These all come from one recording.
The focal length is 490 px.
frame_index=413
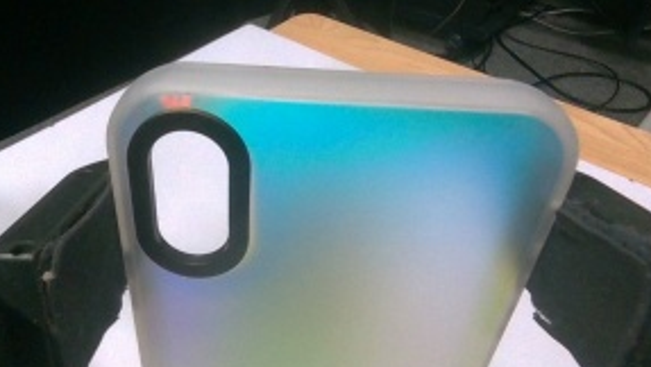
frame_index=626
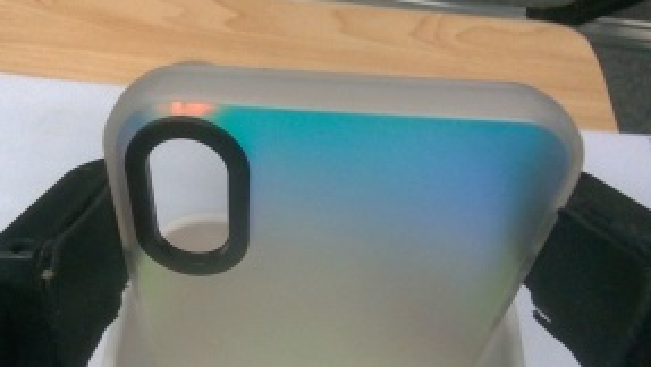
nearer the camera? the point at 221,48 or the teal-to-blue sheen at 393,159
teal-to-blue sheen at 393,159
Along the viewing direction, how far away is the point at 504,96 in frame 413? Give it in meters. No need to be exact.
0.07
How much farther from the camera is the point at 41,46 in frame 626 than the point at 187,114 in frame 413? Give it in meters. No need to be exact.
0.22
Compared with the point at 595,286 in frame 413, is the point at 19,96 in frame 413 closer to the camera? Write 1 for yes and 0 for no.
0
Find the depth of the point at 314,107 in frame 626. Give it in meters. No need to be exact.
0.07
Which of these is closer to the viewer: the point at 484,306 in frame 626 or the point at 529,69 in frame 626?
point at 484,306 in frame 626
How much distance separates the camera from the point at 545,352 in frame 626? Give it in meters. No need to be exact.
0.23
